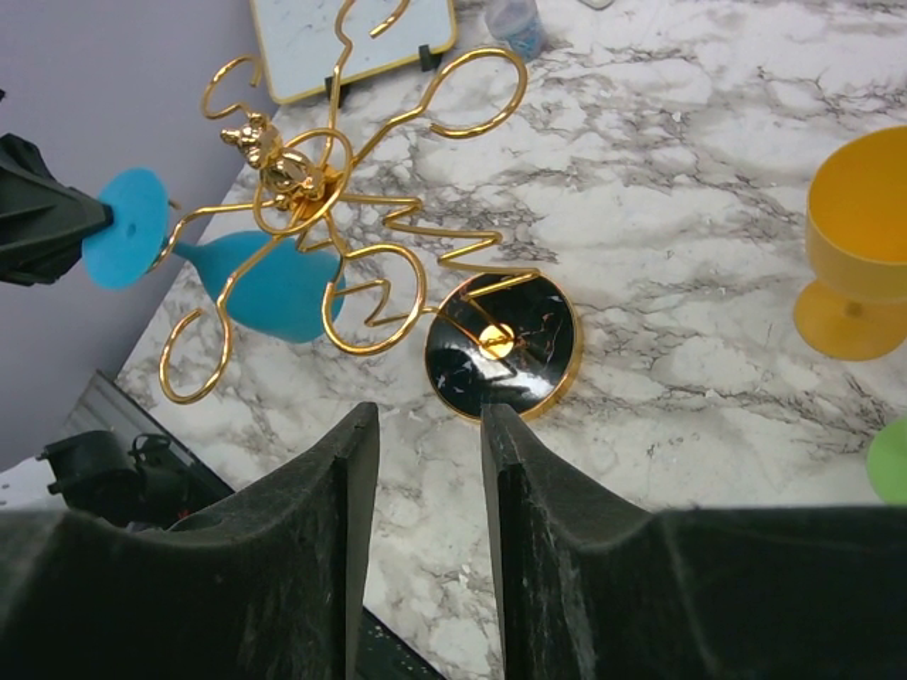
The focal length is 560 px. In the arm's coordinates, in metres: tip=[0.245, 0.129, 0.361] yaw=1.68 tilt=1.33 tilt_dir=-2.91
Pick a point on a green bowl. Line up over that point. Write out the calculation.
Green bowl: pixel (886, 461)
Going straight down, the gripper lands at: (636, 526)
Gap right in the picture ≈ 0.174 m
Gap up in the picture ≈ 0.032 m
Picture right, in the arm's axes = (cos(yaw), sin(yaw)) = (cos(1.68), sin(1.68)) = (-0.109, 0.994)
Picture up, in the arm's axes = (-sin(yaw), cos(yaw)) = (-0.994, -0.109)
Move = gap right * picture right + gap up * picture up = 0.174 * (-0.109, 0.994) + 0.032 * (-0.994, -0.109) = (-0.051, 0.169) m
Goal = tip + move = (0.245, 0.129) + (-0.051, 0.169) = (0.194, 0.298) m
Length of the move = sqrt((-0.051)^2 + 0.169^2) = 0.177 m
Lined up before the move (within 0.02 m)? 0.177 >= 0.02, so no
